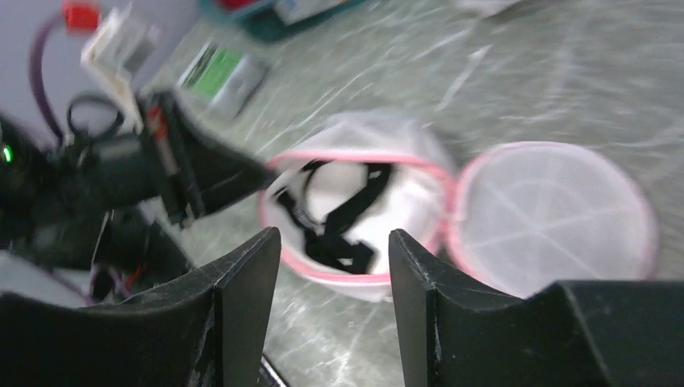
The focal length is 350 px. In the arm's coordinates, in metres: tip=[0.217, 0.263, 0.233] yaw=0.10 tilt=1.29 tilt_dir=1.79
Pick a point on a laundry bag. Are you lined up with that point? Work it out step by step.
Laundry bag: pixel (362, 185)
Going straight down, the gripper lands at: (432, 292)
Error right in the image ≈ -0.040 m
Error up in the image ≈ 0.089 m
Image right, in the arm's axes = (cos(yaw), sin(yaw)) = (cos(0.10), sin(0.10)) = (0.995, 0.100)
Image up, in the arm's axes = (-sin(yaw), cos(yaw)) = (-0.100, 0.995)
Move = error right * image right + error up * image up = -0.040 * (0.995, 0.100) + 0.089 * (-0.100, 0.995) = (-0.049, 0.085) m
New position = tip + move = (0.217, 0.263) + (-0.049, 0.085) = (0.168, 0.348) m
Length of the move = sqrt((-0.049)^2 + 0.085^2) = 0.098 m
Lined up (within 0.02 m)? 0.098 >= 0.02, so no
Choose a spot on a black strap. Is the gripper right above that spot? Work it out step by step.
Black strap: pixel (328, 249)
Going straight down, the gripper lands at: (432, 292)
Error right in the image ≈ -0.073 m
Error up in the image ≈ 0.032 m
Image right, in the arm's axes = (cos(yaw), sin(yaw)) = (cos(0.10), sin(0.10)) = (0.995, 0.100)
Image up, in the arm's axes = (-sin(yaw), cos(yaw)) = (-0.100, 0.995)
Move = error right * image right + error up * image up = -0.073 * (0.995, 0.100) + 0.032 * (-0.100, 0.995) = (-0.076, 0.025) m
New position = tip + move = (0.217, 0.263) + (-0.076, 0.025) = (0.141, 0.288) m
Length of the move = sqrt((-0.076)^2 + 0.025^2) = 0.080 m
Lined up (within 0.02 m)? 0.080 >= 0.02, so no
